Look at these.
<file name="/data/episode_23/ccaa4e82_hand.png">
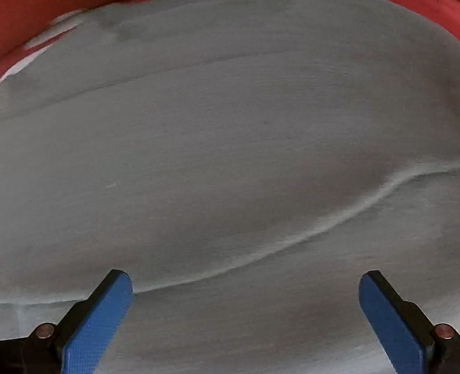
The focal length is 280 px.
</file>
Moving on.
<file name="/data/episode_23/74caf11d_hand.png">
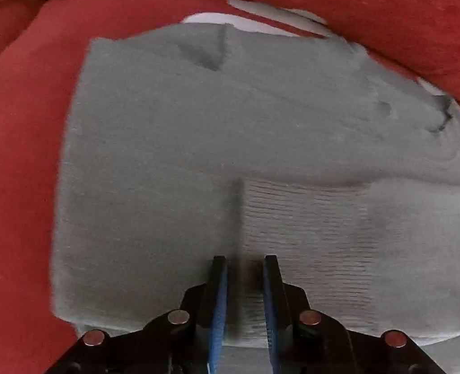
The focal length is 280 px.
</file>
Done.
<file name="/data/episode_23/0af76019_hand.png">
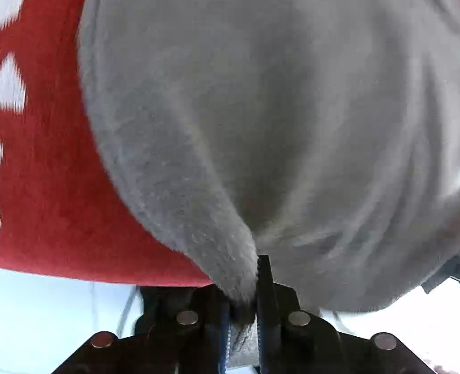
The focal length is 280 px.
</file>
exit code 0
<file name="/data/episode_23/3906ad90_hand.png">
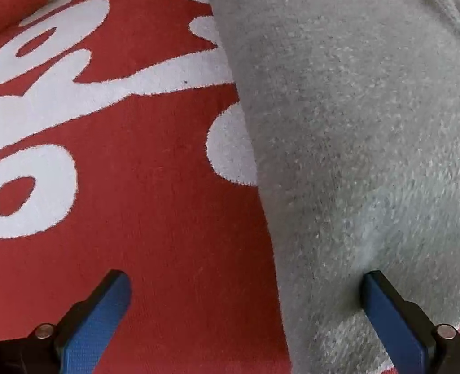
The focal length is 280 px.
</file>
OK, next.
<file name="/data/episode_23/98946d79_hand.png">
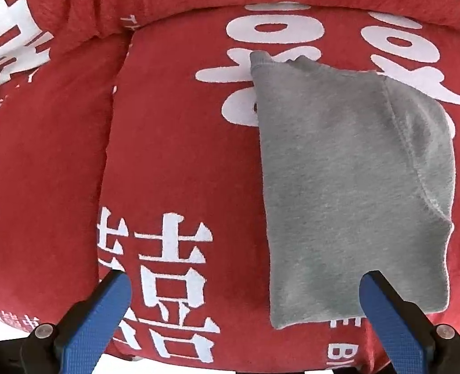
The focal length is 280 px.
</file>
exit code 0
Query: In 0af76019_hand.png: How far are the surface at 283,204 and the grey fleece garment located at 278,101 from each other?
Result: 0.053 m
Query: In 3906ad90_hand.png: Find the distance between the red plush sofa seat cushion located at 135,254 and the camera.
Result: 0.145 m
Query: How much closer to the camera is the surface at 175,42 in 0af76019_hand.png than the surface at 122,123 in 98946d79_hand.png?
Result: 0.262 m
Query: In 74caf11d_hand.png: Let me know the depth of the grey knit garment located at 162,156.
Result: 0.136 m
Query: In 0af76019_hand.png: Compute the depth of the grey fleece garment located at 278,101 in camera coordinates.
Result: 0.131 m
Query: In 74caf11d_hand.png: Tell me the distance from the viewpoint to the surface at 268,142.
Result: 0.151 m
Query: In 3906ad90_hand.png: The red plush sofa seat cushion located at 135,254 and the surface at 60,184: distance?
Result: 0.067 m
